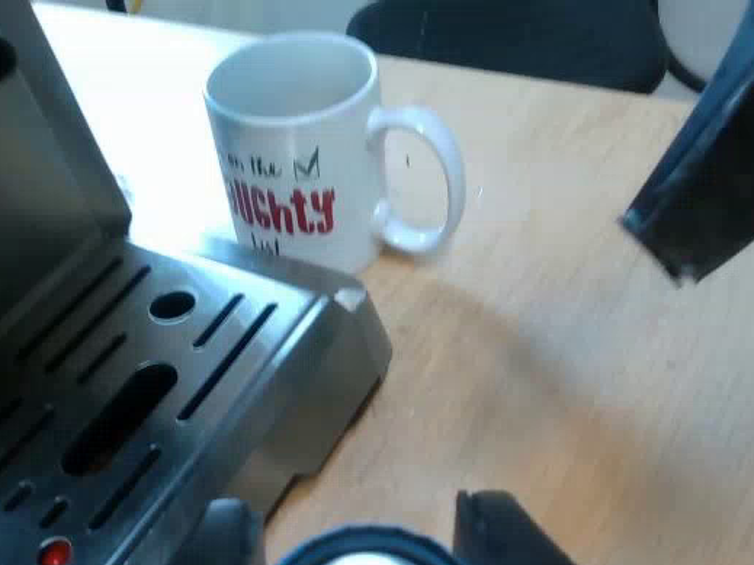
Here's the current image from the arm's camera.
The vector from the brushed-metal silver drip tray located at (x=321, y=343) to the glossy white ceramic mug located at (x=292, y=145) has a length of 3.9 in.
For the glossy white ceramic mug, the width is 4.1 in.
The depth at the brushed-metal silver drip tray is 13.3 in.
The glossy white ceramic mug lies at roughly 15.0 in from the camera.
